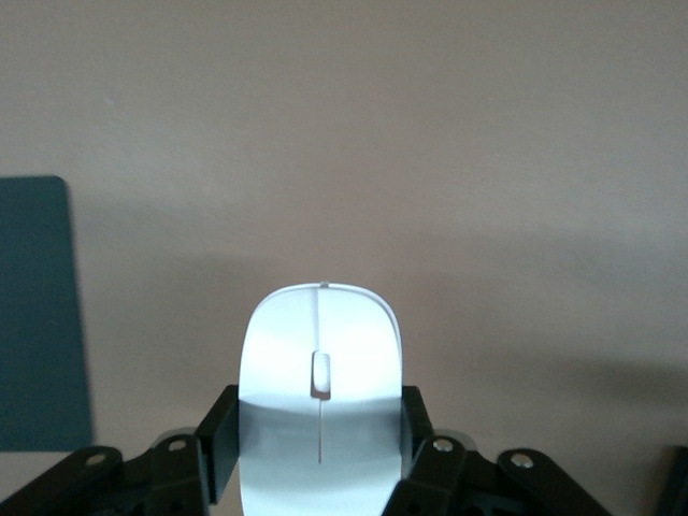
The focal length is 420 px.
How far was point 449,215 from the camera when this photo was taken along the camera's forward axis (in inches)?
11.38

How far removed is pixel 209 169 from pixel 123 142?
0.06 m

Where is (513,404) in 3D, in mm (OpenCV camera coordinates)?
(121, 104, 303)

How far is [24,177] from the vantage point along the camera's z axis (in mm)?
296

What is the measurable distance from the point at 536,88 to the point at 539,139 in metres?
0.03

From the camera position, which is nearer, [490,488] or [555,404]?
[490,488]

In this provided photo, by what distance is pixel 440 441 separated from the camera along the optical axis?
0.12m

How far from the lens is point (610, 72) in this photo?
0.901 feet

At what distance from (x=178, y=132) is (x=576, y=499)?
29.6cm

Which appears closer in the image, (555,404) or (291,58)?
(291,58)

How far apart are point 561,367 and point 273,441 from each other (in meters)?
0.24

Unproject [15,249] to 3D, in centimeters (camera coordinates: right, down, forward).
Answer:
(-24.3, -0.9, 30.2)

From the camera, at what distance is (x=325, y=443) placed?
14.2 cm

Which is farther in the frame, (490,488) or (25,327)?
(25,327)

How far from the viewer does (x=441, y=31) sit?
275 millimetres

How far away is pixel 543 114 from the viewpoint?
279 mm

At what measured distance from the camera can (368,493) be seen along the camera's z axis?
0.15 metres

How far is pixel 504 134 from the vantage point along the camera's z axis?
0.28 metres

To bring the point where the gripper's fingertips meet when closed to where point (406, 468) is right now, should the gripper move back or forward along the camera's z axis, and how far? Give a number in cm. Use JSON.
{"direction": "back", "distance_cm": 2.8}

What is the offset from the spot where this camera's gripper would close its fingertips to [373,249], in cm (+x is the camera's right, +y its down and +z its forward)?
(2.9, -7.1, 12.9)

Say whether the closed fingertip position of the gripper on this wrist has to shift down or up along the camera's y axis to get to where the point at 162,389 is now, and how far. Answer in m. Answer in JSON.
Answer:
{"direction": "down", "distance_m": 0.033}

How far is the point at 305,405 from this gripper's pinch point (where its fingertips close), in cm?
2.8

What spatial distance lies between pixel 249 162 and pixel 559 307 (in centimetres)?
24.1

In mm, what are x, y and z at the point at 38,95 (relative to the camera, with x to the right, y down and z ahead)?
(-216, -117, 289)

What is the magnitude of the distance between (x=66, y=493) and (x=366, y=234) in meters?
0.23

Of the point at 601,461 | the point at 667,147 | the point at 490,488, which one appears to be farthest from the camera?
the point at 601,461

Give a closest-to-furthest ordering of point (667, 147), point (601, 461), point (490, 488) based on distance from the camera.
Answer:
point (490, 488) → point (667, 147) → point (601, 461)
